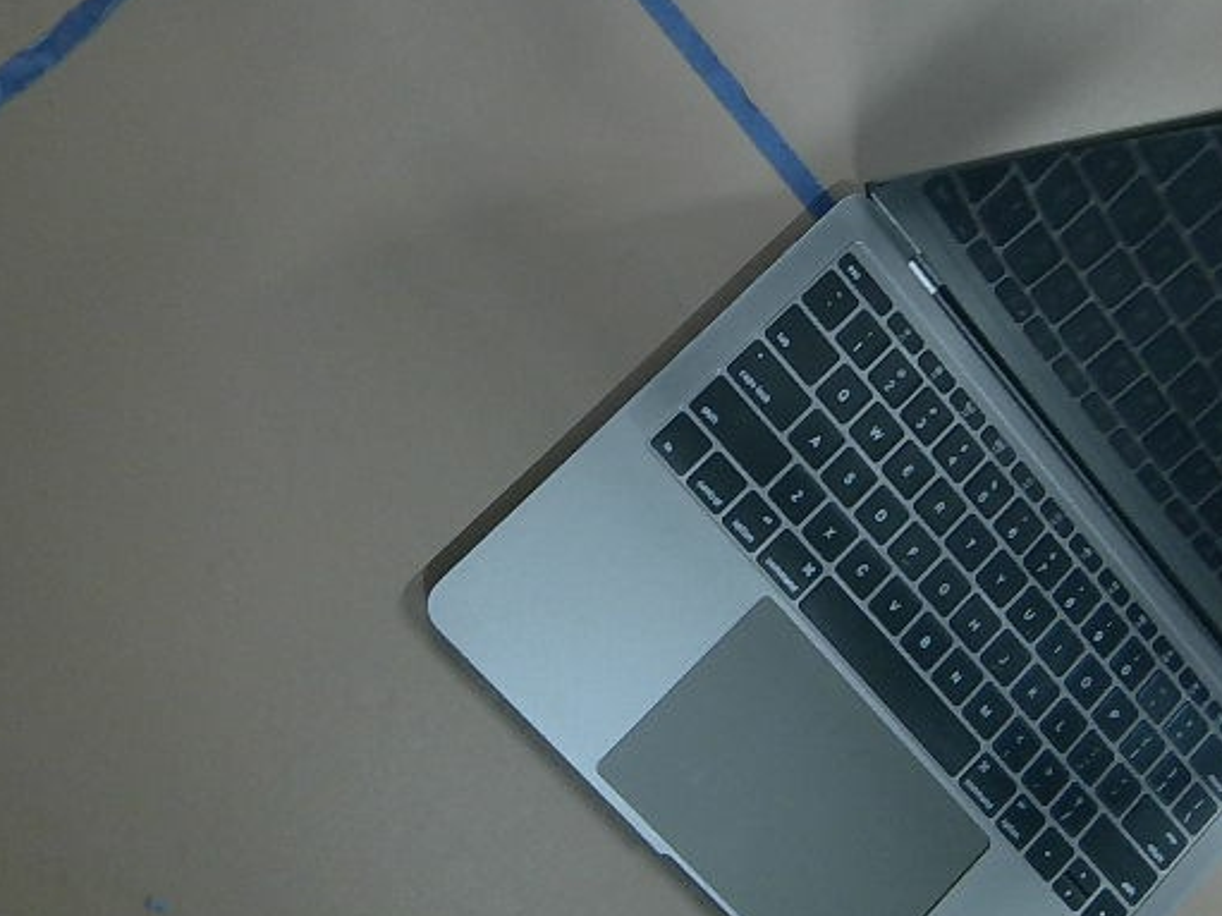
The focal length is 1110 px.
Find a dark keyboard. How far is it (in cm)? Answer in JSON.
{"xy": [835, 448], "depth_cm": 40.5}
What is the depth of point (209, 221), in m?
0.352
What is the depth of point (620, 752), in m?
0.388
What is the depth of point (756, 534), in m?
0.399
